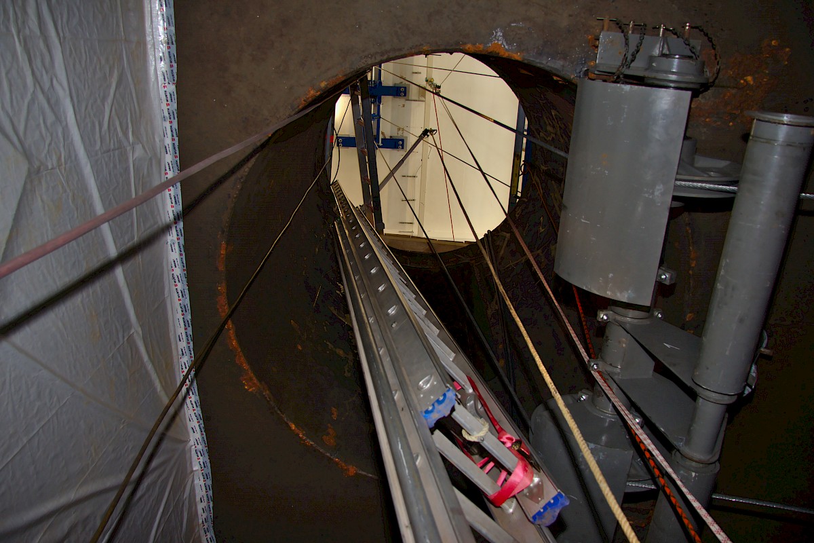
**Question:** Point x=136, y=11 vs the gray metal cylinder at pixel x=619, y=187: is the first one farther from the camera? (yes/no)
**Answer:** yes

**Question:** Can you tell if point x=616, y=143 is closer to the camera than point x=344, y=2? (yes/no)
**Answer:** yes

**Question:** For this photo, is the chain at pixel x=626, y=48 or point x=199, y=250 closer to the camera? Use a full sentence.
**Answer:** Of the chain at pixel x=626, y=48 and point x=199, y=250, the camera is closer to the chain at pixel x=626, y=48.

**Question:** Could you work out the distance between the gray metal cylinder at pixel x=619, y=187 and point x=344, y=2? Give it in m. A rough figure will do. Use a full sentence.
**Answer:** In the real scene, the gray metal cylinder at pixel x=619, y=187 and point x=344, y=2 are separated by 1.4 m, point to point.

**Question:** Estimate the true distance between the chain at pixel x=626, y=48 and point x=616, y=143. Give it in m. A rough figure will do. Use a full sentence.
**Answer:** Point x=616, y=143 lies at a distance from the chain at pixel x=626, y=48 of about 0.4 m.

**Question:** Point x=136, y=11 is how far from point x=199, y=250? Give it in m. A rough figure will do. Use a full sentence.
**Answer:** A straight line from point x=199, y=250 to point x=136, y=11 would be 1.0 m long.

